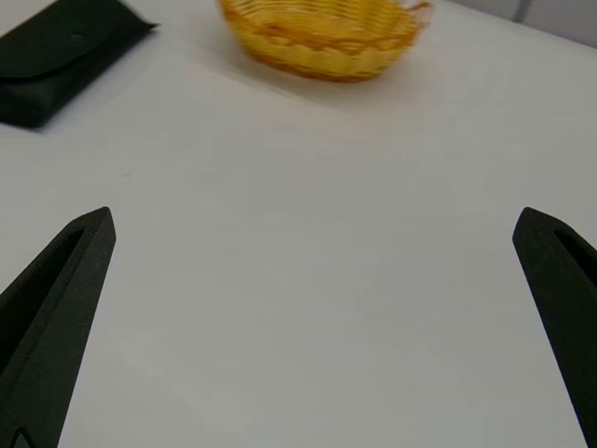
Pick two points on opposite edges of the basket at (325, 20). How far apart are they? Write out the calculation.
Physical size ≈ 16.1 cm
Edges: (218, 2), (418, 34)
Size in pixels = √((418 - 218)² + (34 - 2)²) = 203 px
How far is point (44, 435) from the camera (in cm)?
8.7
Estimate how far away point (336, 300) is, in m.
0.287
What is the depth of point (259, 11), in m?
0.471
